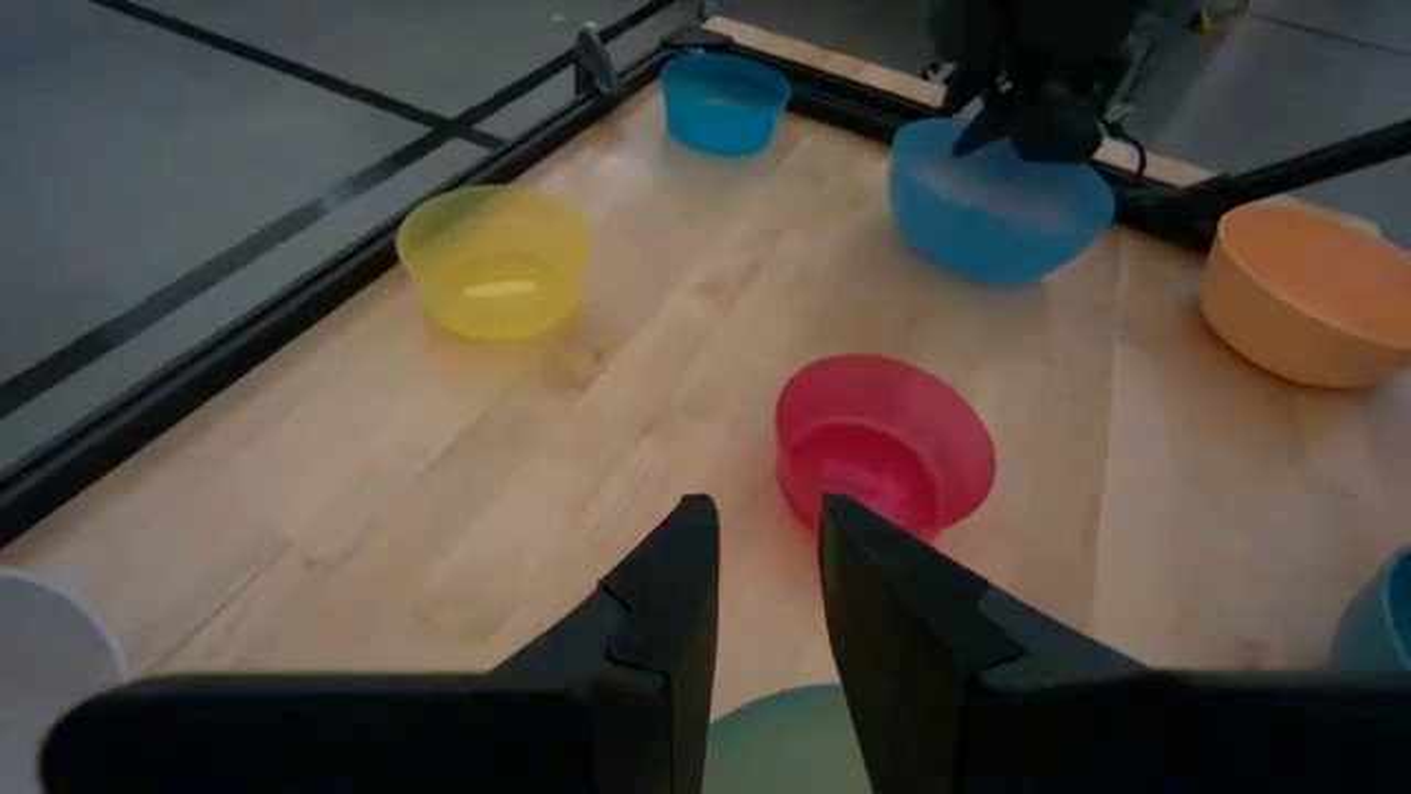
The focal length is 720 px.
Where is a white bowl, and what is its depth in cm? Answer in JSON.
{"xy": [60, 653], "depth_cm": 26.3}
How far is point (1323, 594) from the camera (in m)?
0.401
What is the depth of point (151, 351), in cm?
136.6
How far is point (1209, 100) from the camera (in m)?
2.914
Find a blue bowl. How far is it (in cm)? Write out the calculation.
Pixel: (982, 230)
Opposite edges: (889, 178), (1091, 241)
Size in the image = sqrt((1091 - 889)^2 + (241 - 178)^2) = 212 px
True size ≈ 15.4 cm
Distance from the camera = focal length * true size / size in the image = 720 * 15.4 / 212 = 52.3 cm
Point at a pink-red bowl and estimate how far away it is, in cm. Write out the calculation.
Pixel: (885, 437)
Opposite edges: (779, 447), (993, 447)
Size in the image = 993 - 779 = 214 px
True size ≈ 11.8 cm
Distance from the camera = focal length * true size / size in the image = 720 * 11.8 / 214 = 39.7 cm
